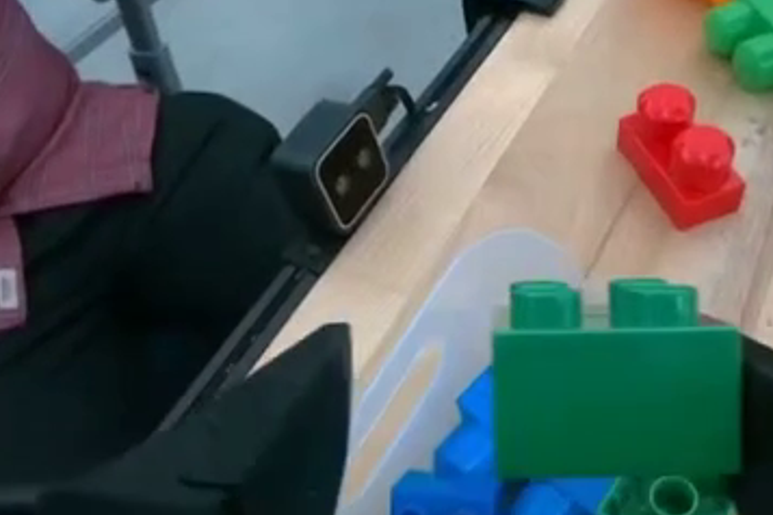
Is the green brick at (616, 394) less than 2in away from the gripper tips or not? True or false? true
